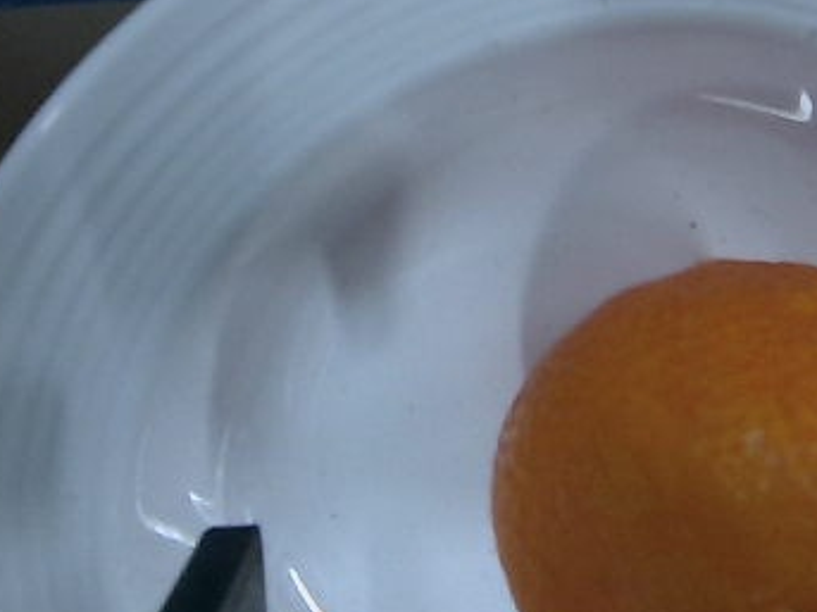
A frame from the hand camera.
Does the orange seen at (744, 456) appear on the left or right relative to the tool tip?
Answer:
Right
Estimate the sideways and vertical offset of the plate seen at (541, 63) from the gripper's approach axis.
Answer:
0.7 centimeters left, then 7.1 centimeters up
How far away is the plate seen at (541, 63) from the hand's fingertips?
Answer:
About 7.1 centimeters
